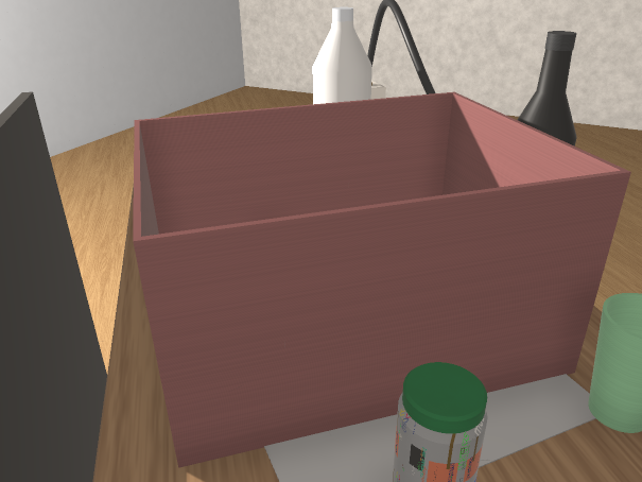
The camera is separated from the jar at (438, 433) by 355 mm.
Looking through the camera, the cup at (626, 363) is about 454 mm away.
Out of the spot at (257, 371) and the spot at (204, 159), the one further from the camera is the spot at (204, 159).
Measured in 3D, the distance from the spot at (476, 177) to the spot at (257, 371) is 388 mm.
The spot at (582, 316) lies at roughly 524 mm from the camera.
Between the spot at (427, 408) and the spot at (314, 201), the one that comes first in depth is the spot at (427, 408).
